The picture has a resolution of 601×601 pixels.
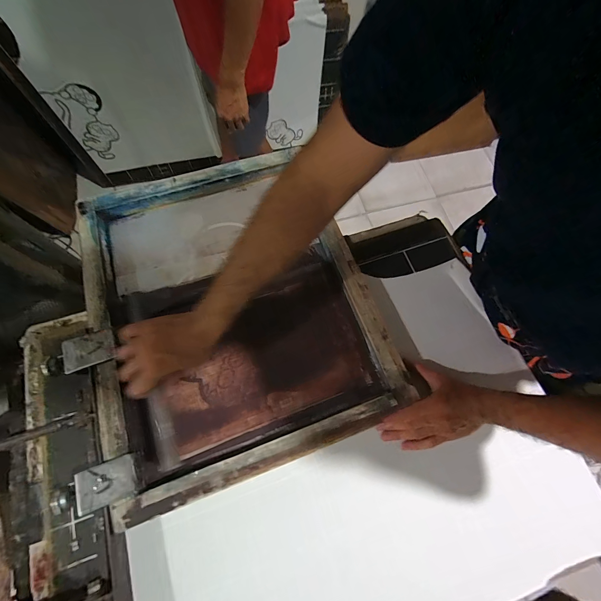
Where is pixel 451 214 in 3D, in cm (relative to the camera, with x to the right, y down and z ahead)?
(81.9, -46.9, 160.4)

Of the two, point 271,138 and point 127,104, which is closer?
point 127,104

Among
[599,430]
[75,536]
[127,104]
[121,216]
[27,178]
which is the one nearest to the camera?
[599,430]

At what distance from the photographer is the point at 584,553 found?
1.437 feet

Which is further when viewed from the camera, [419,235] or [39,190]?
[39,190]

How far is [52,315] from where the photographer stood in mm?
1359

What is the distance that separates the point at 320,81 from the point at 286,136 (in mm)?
280

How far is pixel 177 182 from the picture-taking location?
59.3cm

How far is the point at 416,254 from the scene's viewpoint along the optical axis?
599 mm

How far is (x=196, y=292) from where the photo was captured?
1.807ft

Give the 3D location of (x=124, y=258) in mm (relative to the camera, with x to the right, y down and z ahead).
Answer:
(-340, -81, 570)

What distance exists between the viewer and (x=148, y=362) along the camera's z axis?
38.5cm

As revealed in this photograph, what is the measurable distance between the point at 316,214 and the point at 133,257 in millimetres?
414

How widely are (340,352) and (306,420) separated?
0.127m

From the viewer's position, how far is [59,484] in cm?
42.9

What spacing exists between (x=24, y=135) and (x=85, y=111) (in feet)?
1.040

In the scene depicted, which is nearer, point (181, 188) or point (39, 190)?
point (181, 188)

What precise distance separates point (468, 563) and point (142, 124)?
5.600 feet

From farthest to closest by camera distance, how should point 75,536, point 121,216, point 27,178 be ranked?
point 27,178 → point 121,216 → point 75,536

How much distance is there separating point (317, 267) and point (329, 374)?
0.671 feet

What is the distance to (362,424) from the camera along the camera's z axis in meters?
0.451

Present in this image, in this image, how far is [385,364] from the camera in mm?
484

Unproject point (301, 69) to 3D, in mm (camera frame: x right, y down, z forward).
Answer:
(3, -934, 1194)
